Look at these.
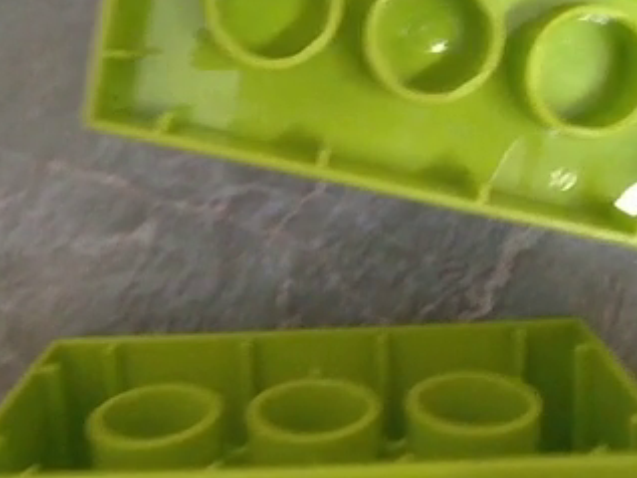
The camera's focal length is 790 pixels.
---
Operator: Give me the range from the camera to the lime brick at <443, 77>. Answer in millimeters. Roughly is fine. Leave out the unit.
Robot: 80
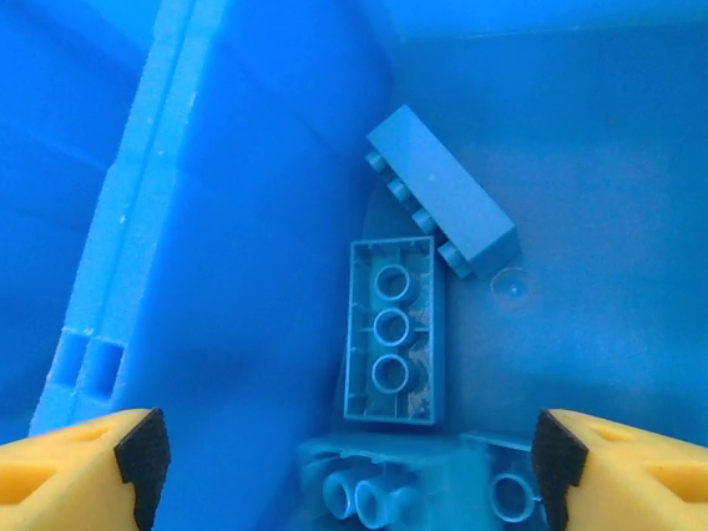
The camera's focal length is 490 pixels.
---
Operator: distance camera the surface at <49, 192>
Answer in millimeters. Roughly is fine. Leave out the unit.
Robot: 235
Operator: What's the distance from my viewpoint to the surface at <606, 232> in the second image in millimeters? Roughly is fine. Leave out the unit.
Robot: 176
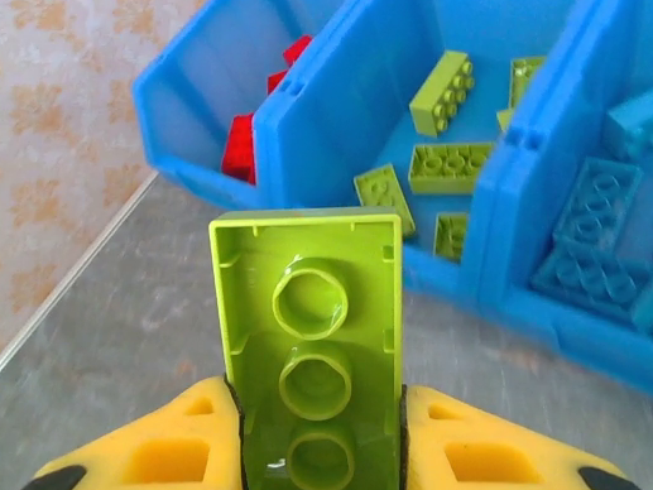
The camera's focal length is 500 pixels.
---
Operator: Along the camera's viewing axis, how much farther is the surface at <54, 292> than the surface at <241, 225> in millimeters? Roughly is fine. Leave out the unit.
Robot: 389
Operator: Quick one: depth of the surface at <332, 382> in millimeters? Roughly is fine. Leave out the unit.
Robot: 89
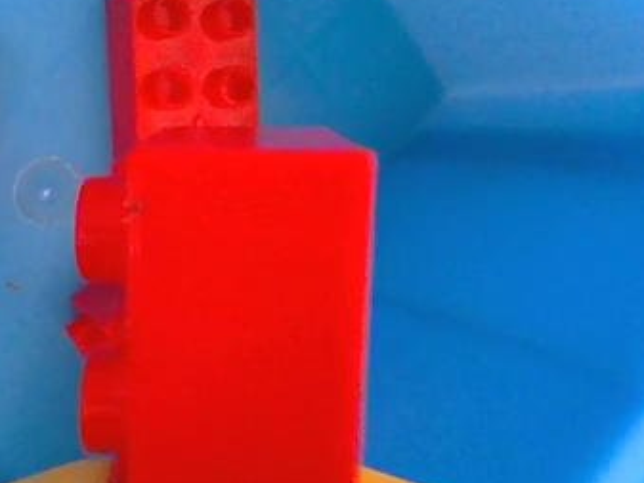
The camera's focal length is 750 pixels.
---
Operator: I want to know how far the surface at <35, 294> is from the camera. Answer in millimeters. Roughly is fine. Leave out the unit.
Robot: 176
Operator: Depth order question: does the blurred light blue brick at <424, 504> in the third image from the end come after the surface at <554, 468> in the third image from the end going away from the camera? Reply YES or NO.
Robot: YES
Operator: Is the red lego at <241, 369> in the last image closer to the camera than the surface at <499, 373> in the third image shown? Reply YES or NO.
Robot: YES
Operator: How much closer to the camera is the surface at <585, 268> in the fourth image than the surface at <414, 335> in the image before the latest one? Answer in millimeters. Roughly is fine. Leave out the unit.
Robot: 171
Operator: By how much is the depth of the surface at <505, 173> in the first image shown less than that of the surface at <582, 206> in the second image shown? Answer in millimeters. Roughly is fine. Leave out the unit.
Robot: 97
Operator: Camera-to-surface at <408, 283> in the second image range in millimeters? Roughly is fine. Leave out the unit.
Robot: 171
